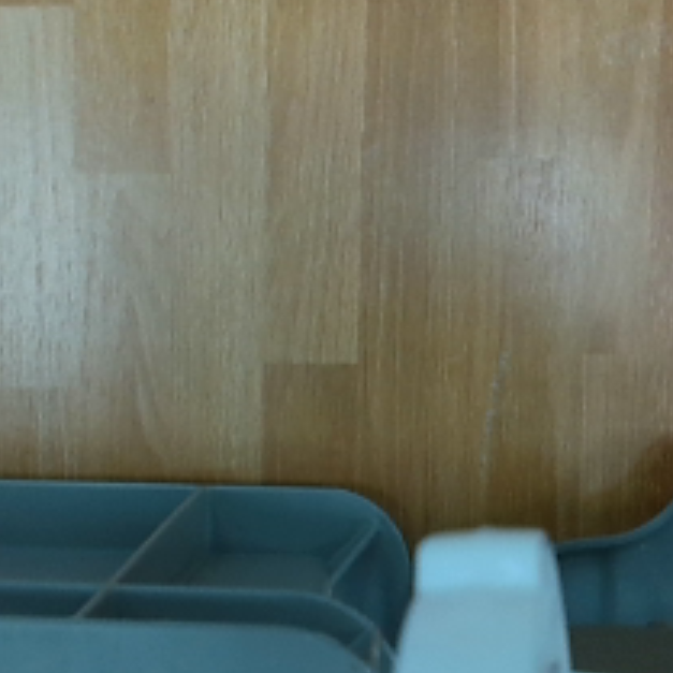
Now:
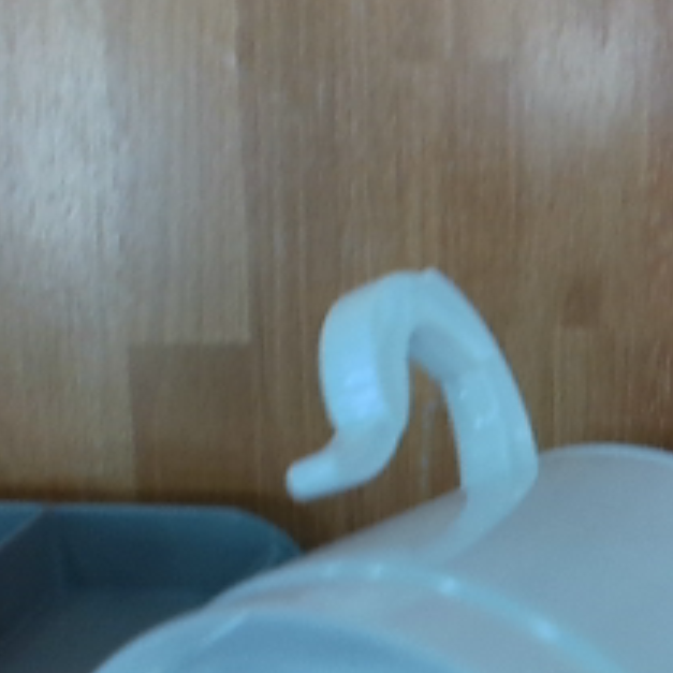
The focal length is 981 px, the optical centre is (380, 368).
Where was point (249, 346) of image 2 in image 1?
[356, 365]
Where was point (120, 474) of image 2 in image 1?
[250, 467]
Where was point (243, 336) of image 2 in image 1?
[352, 358]
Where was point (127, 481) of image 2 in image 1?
[255, 472]
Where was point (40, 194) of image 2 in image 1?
[207, 249]
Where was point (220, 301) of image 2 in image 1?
[337, 330]
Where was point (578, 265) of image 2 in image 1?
[601, 307]
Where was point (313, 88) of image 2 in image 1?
[414, 177]
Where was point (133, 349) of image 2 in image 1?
[269, 366]
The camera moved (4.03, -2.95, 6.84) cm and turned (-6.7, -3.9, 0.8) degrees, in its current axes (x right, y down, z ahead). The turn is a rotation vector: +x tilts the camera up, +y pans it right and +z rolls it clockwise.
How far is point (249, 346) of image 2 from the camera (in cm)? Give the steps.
Match in image 1: (356, 365)
Lens distortion: small
Without the rotation = (356, 365) rotated by (6.7, 3.9, -0.8) degrees = (422, 250)
Shift in x = 422 − 249 = 173 px
Pixels from centre = 422 − 380 = 42 px
Depth = (focal length × move right − pixels from centre × move ahead) / shift = (981 × 4.03 − 42 × 6.84) / 173 = (3953.43 − 287.28) / 173 = 3666.15 / 173 = 21.2 cm
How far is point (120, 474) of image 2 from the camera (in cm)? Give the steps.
Match in image 1: (250, 467)
Lens distortion: small
Without the rotation = (250, 467) rotated by (6.7, 3.9, -0.8) degrees = (319, 353)
Shift in x = 319 − 120 = 199 px
Pixels from centre = 319 − 380 = -61 px
Depth = (focal length × move right − pixels from centre × move ahead) / shift = (981 × 4.03 − (-61) × 6.84) / 199 = (3953.43 − (-417.24)) / 199 = 4370.67 / 199 = 22.0 cm
